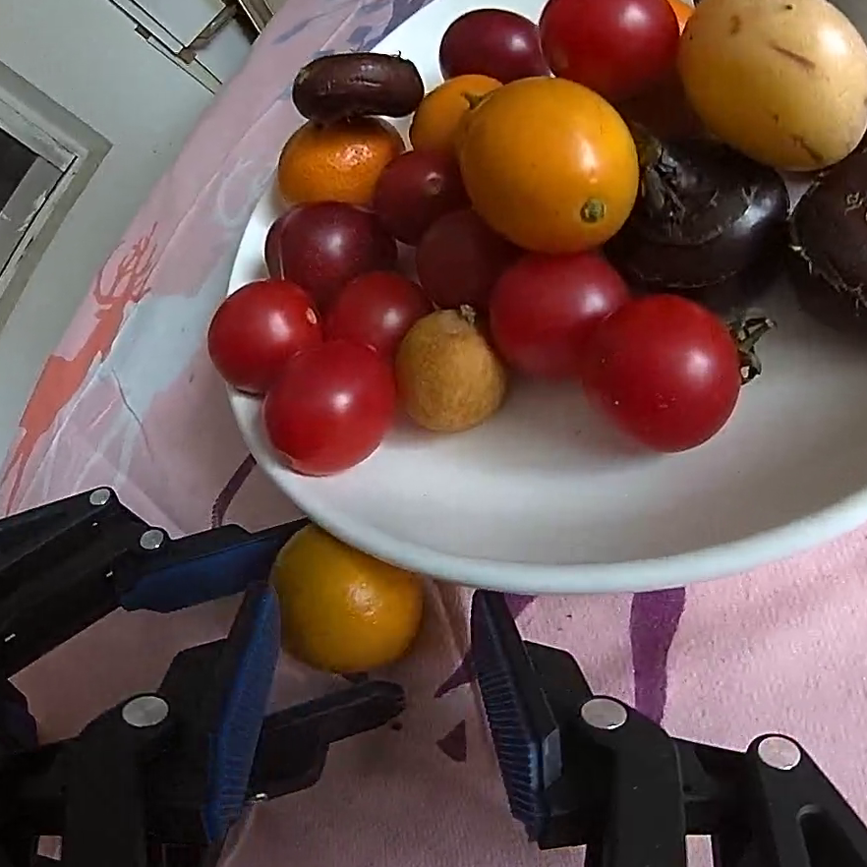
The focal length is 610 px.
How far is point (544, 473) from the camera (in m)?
0.128
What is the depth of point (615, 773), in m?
0.065
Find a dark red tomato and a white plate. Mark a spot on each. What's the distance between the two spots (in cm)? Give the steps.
Dark red tomato: at (329, 408), depth: about 13.3 cm
White plate: at (537, 501), depth: about 12.2 cm
Gap across the image: about 4.8 cm
Depth gap = 13.3 - 12.2 = 1.1 cm
Total distance = sqrt(gap across the image^2 + depth gap^2) = sqrt(4.8^2 + 1.1^2) = 4.9 cm
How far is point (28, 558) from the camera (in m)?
0.154
